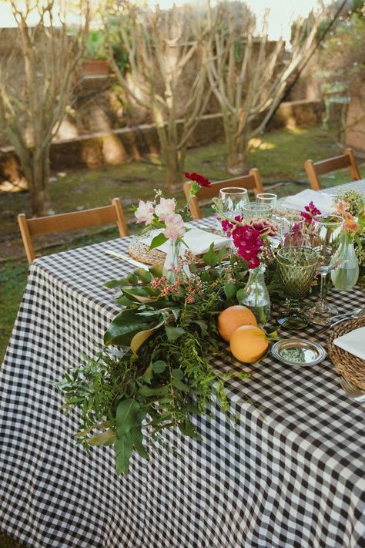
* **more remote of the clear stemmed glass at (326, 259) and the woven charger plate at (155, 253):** The woven charger plate
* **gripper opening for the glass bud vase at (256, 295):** 0.2 ft
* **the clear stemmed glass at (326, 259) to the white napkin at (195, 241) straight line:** 1.6 ft
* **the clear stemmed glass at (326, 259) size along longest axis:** 0.8 ft
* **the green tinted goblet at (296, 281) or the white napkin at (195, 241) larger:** The white napkin
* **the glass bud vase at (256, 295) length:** 0.4 ft
